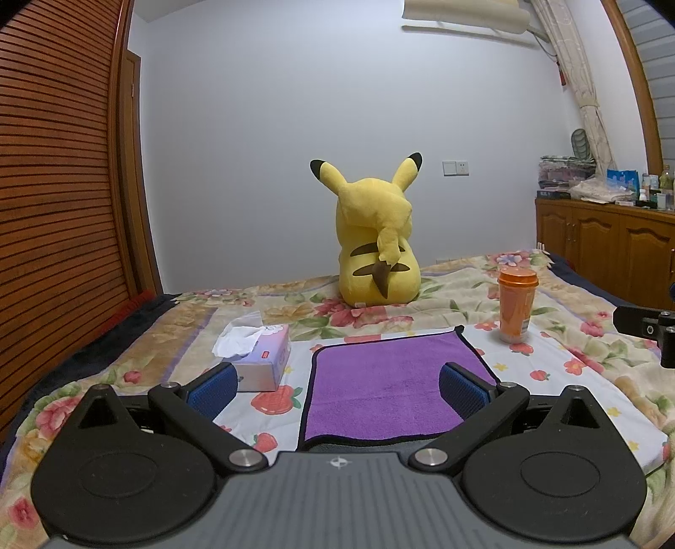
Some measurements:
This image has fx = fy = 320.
A string stretched from the point at (505, 59) to the point at (163, 381) would measure 2.49 metres.
The range from the camera to the point at (286, 288) is 1.11 metres.
When the point at (414, 232) and the point at (163, 381) are compared by camera distance, the farther is the point at (414, 232).
distance from the point at (514, 529) to the point at (256, 237) is roughly 1.91 metres
The vector from the point at (286, 288) to the point at (414, 232) has a length of 1.03 metres.
The distance between the lens and the point at (505, 59) is 1.48 metres.
